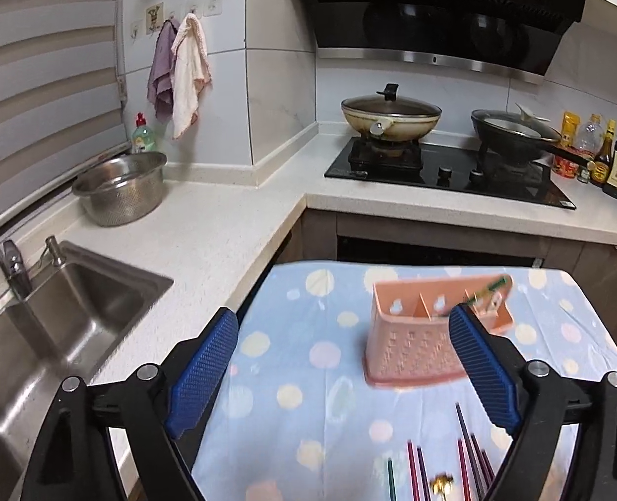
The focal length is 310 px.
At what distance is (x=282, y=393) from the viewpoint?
1.230 ft

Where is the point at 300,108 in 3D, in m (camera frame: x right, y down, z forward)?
(-0.037, -0.500, 0.997)

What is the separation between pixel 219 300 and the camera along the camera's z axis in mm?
444

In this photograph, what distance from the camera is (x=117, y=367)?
0.331 metres

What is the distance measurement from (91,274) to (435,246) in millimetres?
815

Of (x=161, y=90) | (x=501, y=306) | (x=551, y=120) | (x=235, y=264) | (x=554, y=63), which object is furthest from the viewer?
(x=551, y=120)

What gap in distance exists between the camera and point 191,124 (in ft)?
2.411

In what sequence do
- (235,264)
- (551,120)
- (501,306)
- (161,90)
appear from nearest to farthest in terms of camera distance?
(501,306), (235,264), (161,90), (551,120)

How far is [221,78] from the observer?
2.100ft

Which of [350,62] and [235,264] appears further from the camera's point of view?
[350,62]

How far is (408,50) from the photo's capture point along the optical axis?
87.1 cm

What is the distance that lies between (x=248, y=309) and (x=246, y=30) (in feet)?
1.984

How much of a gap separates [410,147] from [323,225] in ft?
1.394

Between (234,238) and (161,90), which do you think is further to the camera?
(161,90)

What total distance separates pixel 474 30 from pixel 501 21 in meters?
0.105

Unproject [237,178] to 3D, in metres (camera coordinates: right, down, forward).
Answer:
(-0.190, -0.187, 0.776)

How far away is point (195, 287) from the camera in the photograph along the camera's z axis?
1.537 ft

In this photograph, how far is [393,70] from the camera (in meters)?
0.990

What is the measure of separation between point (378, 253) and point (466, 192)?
0.293 m

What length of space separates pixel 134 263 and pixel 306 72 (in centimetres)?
88.2

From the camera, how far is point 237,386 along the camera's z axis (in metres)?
0.384

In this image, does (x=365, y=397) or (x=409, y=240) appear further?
(x=409, y=240)

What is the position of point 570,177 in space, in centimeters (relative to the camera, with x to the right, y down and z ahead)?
(99.2, -25.7, 82.1)
